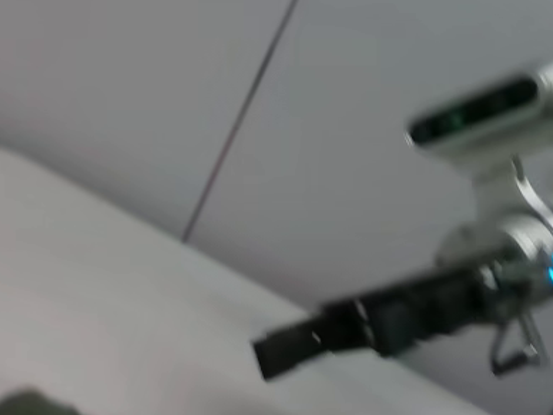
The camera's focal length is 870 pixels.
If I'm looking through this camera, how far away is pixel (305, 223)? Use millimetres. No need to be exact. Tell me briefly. Approximately 857 mm.
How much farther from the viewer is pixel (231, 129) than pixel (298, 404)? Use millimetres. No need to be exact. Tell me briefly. 258 mm, approximately.
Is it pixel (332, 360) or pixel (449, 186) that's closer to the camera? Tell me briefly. Going with pixel (332, 360).
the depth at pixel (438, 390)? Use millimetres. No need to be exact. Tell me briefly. About 768 mm from the camera.
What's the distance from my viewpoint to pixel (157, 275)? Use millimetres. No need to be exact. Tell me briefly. The depth is 715 mm.
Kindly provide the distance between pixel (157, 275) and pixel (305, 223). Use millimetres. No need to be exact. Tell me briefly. Just about 195 mm.
